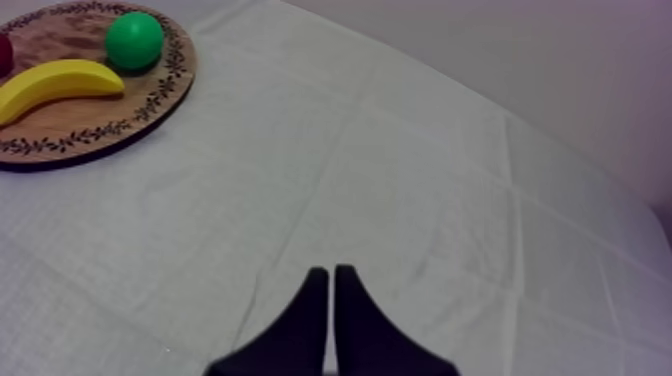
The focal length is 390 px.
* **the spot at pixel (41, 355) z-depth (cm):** 19.0
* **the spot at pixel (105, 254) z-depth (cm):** 25.8
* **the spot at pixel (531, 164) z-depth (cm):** 50.2
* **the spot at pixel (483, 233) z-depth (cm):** 37.8
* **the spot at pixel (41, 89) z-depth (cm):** 30.9
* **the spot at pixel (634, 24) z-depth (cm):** 45.1
